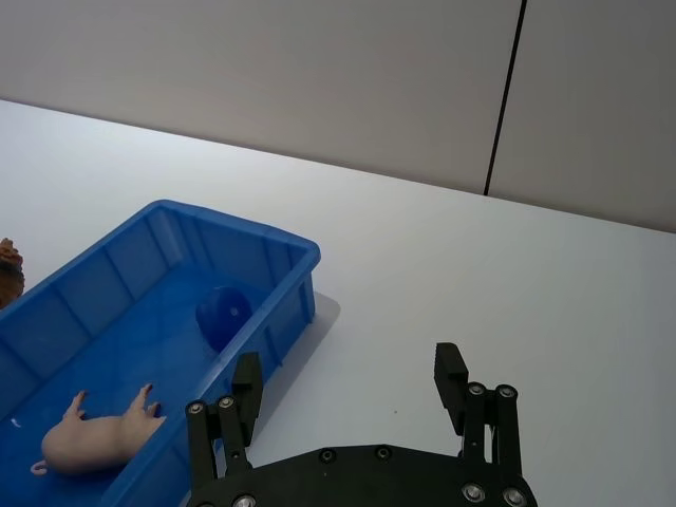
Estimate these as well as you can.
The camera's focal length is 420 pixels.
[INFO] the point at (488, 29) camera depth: 0.378 m
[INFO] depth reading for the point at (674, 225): 0.404 m
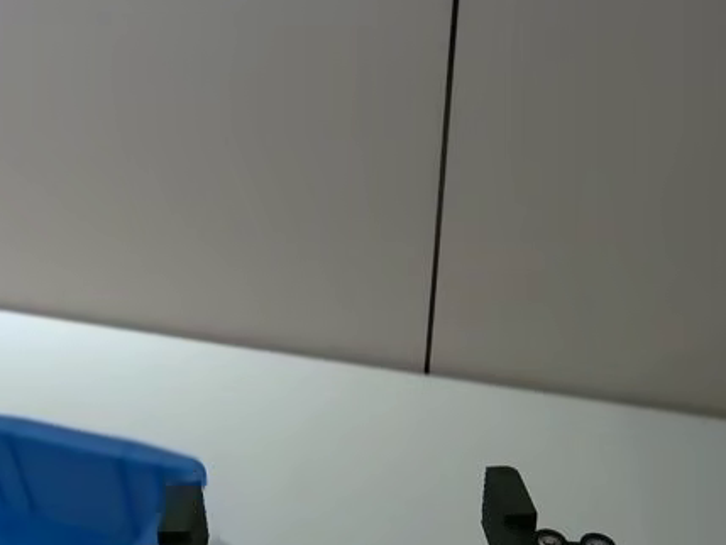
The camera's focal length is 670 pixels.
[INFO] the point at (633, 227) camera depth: 0.467 m
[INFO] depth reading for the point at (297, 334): 0.576 m
